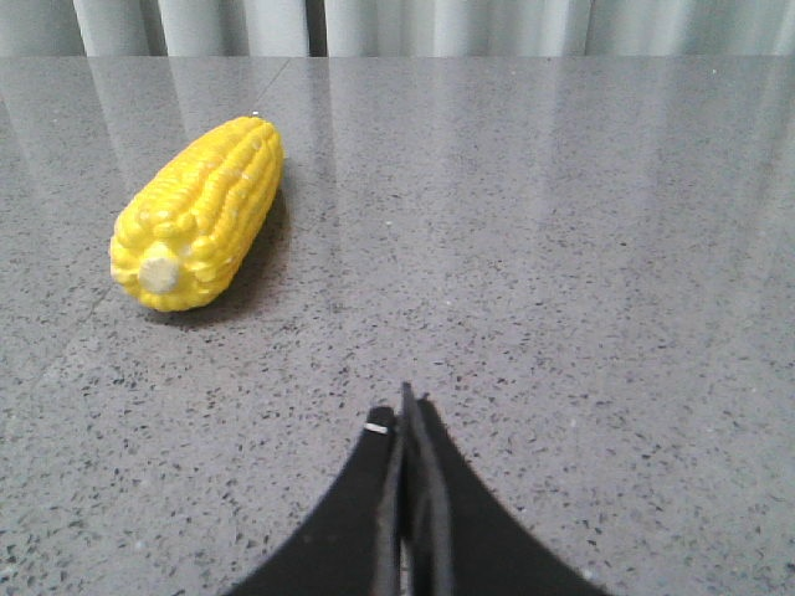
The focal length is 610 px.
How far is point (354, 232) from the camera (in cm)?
31.4
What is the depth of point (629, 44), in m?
0.661
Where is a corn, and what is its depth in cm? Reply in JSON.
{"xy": [200, 211], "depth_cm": 23.4}
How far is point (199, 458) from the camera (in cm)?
18.9
